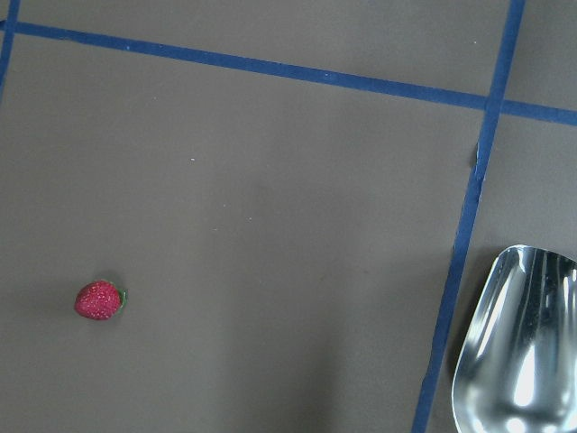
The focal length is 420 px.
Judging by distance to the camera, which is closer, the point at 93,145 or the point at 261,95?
the point at 261,95

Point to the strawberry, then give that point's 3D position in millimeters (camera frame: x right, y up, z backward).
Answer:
(98,300), at (-146, -66, -320)

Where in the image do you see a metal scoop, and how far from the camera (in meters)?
(522, 343), 0.280 meters

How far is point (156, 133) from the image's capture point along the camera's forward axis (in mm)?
337

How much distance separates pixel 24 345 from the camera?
0.357 meters

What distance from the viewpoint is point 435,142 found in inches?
11.94

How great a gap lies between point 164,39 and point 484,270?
30.3cm

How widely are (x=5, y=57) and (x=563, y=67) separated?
0.443m

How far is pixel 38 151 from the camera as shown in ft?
1.160

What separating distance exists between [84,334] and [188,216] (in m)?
0.135

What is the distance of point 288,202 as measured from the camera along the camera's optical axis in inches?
12.62

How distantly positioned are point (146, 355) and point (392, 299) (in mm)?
202

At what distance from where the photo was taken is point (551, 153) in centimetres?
29.1

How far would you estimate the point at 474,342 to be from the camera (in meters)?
0.285

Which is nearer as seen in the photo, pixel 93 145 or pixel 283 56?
pixel 283 56

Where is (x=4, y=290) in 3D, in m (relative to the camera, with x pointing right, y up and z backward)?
(-0.247, -0.066, -0.360)

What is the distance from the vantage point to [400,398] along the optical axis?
1.013 ft

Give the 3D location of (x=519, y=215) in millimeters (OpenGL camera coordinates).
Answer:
(163, 0, -295)

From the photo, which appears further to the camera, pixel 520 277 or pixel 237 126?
pixel 237 126
